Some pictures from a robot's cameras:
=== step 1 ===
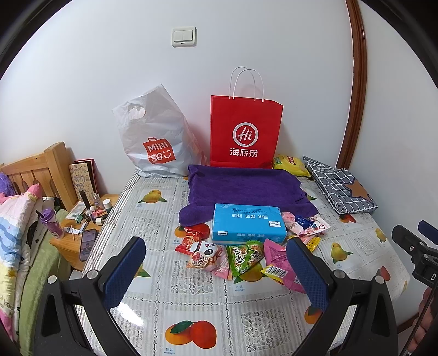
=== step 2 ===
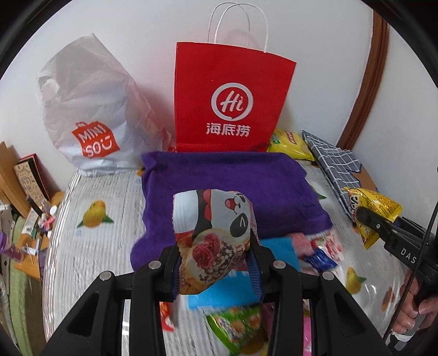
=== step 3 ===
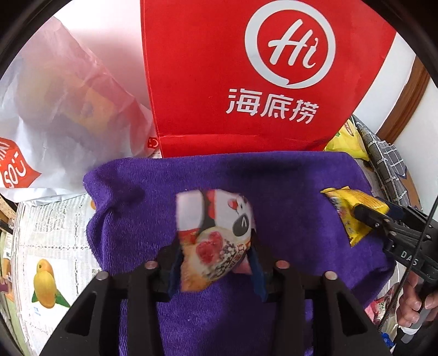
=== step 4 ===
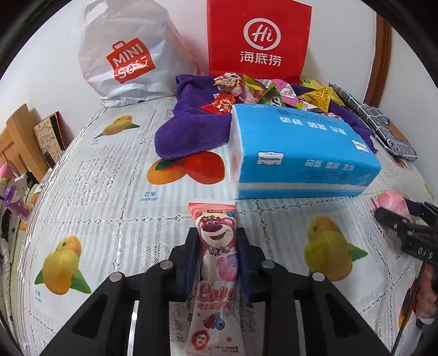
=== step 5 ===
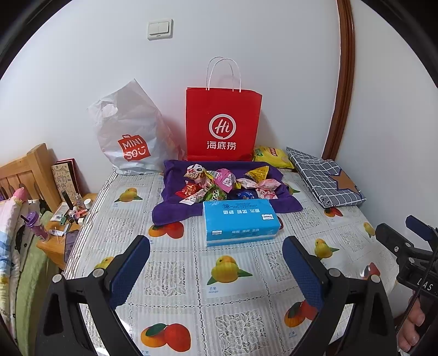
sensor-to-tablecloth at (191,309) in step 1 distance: 9.2 inches
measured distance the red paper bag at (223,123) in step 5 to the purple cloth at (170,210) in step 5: 12.2 inches
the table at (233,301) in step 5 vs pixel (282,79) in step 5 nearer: The table at (233,301) in step 5
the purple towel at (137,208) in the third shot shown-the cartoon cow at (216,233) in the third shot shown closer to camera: The cartoon cow
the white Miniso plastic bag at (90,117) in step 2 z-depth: 8.2 inches
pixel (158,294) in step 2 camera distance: 2.5 inches
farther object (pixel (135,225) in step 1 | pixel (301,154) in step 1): Pixel (301,154) in step 1
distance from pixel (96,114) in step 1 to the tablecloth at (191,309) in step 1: 31.0 inches
